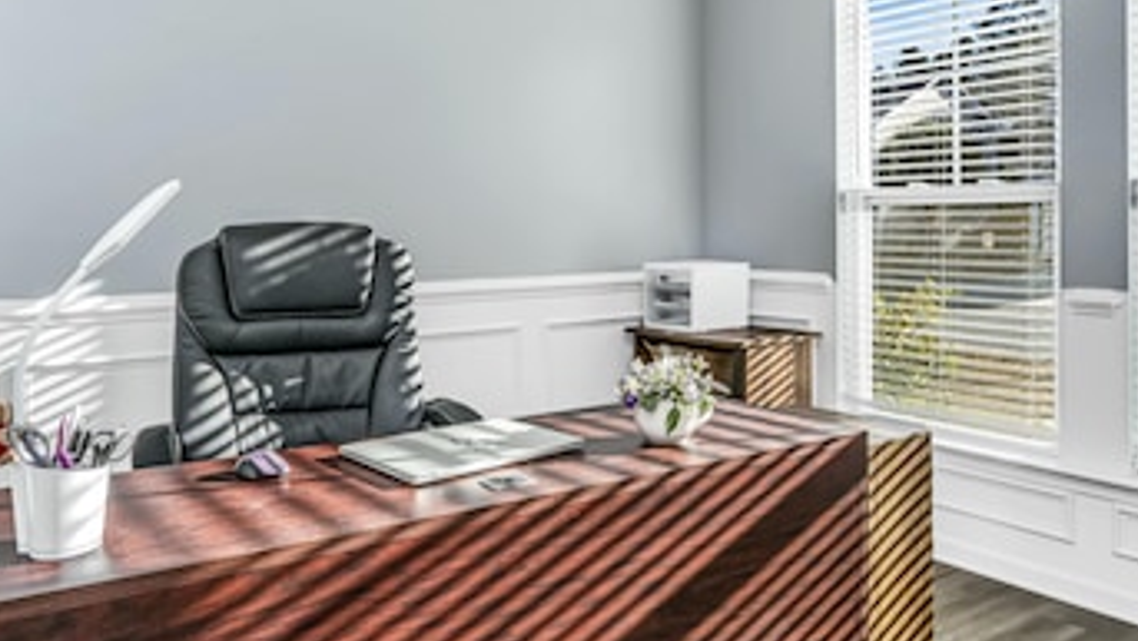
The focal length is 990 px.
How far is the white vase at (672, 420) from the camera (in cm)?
211.1
